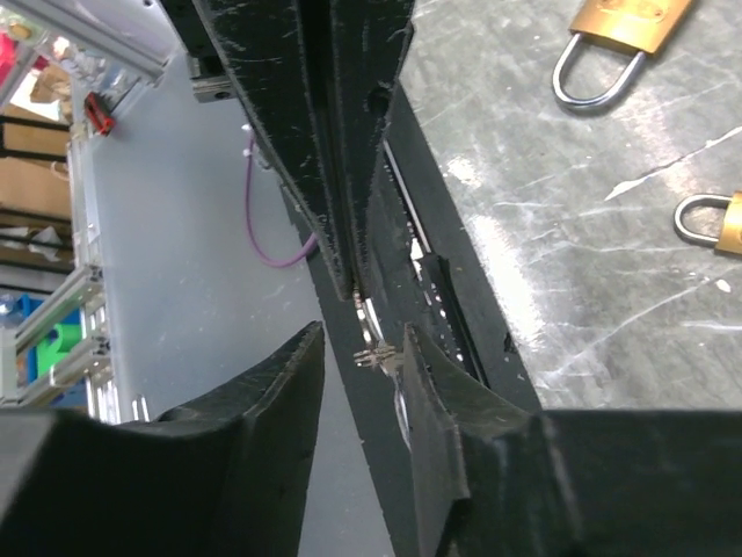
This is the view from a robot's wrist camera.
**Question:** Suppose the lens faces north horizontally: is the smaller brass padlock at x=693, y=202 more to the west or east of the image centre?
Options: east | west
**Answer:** east

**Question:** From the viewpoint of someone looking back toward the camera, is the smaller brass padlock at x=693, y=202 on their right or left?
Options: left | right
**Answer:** left

